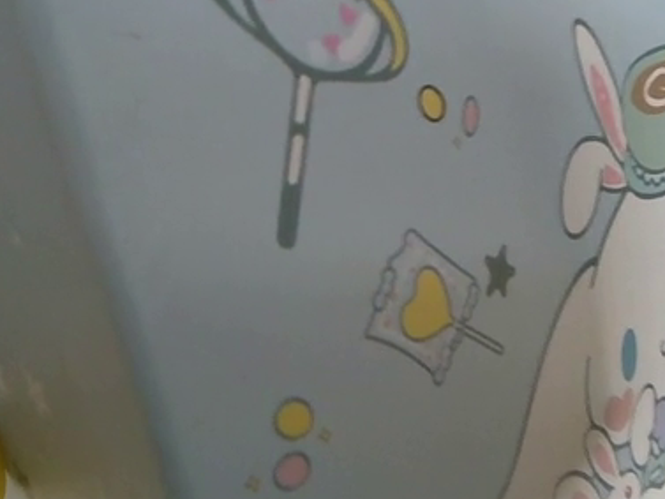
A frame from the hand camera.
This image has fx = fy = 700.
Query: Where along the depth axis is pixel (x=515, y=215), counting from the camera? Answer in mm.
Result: 76 millimeters
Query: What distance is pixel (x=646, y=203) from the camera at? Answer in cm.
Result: 10.2 centimeters
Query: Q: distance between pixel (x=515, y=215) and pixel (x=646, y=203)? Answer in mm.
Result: 37 millimeters
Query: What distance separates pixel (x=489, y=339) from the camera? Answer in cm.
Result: 7.5 centimeters
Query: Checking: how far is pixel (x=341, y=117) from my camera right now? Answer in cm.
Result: 5.6 centimeters
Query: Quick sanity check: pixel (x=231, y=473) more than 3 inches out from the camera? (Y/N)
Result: N
